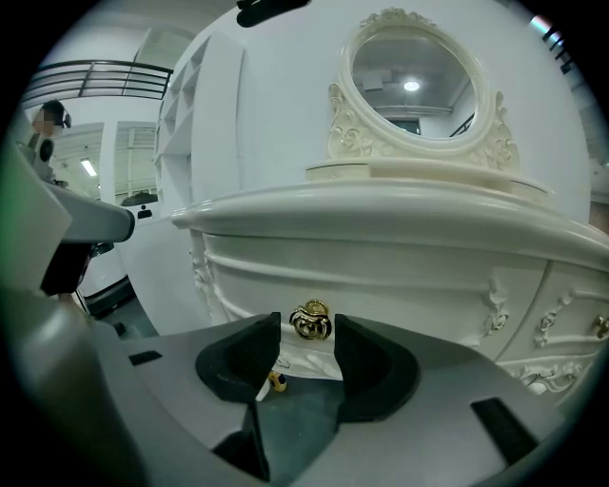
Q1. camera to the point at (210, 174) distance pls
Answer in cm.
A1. Around 53.8 cm.

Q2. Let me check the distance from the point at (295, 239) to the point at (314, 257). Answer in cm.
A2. Around 1.9 cm.

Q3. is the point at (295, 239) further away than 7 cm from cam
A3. Yes.

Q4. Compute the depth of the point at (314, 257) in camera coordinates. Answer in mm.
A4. Around 100 mm.

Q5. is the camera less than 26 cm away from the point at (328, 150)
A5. No.

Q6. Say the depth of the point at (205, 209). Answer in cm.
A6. Around 12.3 cm.

